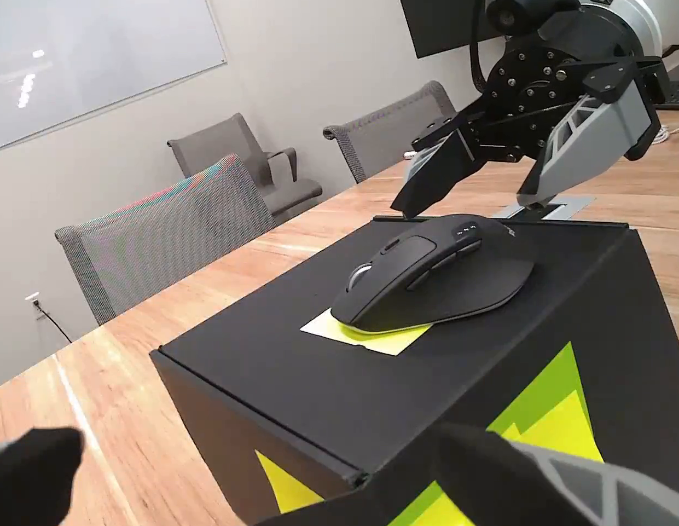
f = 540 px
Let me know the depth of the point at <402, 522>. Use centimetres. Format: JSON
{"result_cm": 19}

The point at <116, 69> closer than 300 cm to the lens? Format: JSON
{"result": true}

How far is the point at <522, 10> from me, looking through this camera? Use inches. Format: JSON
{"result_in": 12}

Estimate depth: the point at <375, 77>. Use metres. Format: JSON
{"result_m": 2.06}

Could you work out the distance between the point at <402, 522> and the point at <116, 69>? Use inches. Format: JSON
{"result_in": 108}

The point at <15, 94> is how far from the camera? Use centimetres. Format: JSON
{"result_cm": 222}

